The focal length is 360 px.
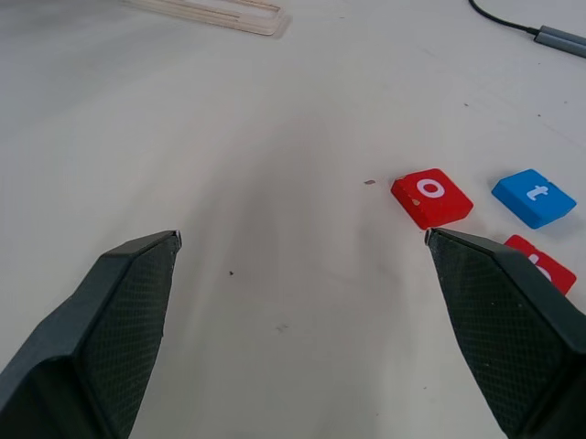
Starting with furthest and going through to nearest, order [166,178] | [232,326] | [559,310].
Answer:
1. [166,178]
2. [232,326]
3. [559,310]

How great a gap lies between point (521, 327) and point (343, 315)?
8.7 centimetres

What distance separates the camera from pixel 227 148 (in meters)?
0.22

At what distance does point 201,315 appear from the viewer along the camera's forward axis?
0.14 metres

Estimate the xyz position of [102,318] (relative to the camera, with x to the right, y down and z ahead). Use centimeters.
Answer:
(-3.1, 1.7, 6.1)

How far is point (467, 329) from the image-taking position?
8.3 cm

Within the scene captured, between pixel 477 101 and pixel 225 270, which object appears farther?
pixel 477 101

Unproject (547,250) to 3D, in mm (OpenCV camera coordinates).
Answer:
(130, 16, 179)

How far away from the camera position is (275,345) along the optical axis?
138 millimetres

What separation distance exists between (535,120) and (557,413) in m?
0.27

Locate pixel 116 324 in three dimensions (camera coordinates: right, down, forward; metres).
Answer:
(-0.031, 0.019, 0.065)

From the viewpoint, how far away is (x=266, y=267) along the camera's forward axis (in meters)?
0.16

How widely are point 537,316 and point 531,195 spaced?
0.548ft

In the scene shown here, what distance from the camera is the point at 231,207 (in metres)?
0.18

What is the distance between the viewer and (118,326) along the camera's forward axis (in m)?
0.07

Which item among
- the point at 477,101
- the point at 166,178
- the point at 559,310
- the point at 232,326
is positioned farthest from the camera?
the point at 477,101

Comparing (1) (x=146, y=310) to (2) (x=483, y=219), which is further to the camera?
(2) (x=483, y=219)

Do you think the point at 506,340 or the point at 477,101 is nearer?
the point at 506,340

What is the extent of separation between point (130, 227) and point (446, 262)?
0.461 feet

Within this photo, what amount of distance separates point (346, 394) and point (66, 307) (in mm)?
100

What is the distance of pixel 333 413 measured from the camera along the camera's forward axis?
122 millimetres

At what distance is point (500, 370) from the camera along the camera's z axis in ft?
0.23

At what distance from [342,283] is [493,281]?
3.51 inches
